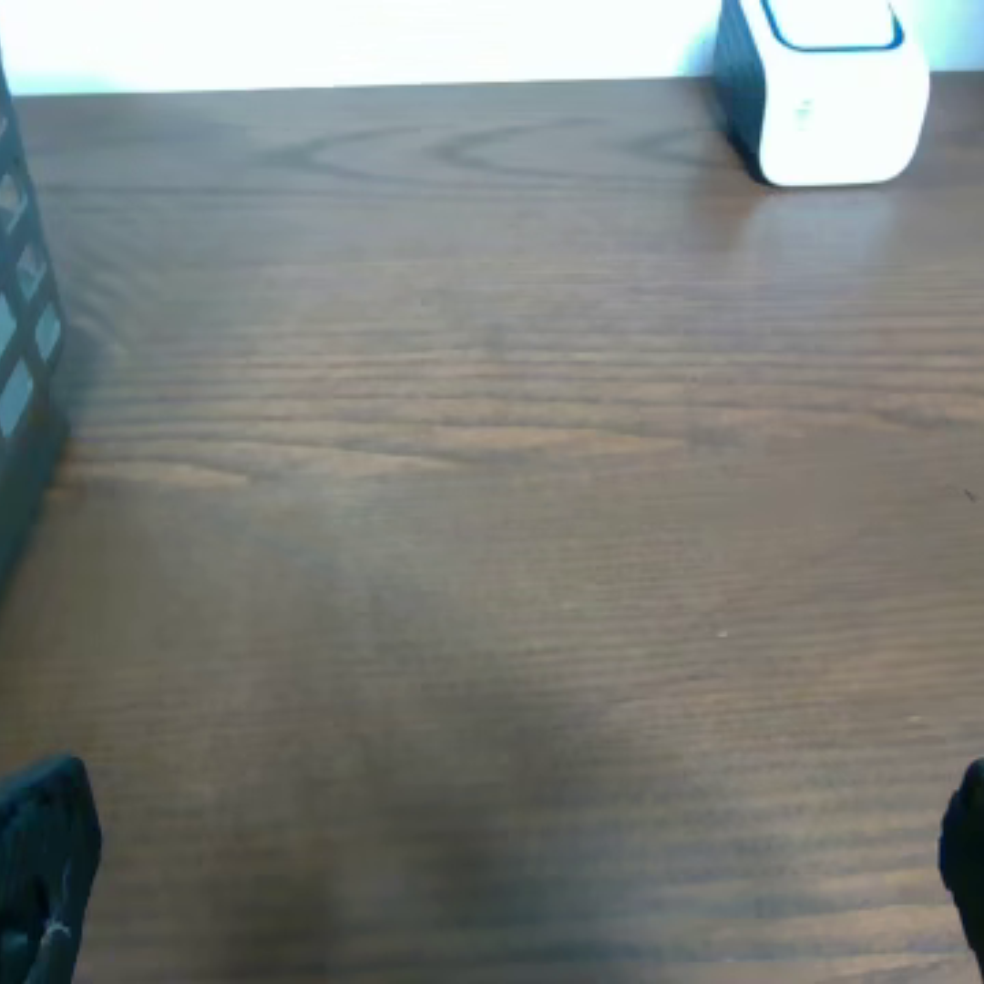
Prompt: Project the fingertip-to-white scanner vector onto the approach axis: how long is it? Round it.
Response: Approx. 16 inches

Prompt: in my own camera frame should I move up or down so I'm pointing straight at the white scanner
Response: Up

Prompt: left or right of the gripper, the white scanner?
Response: Right

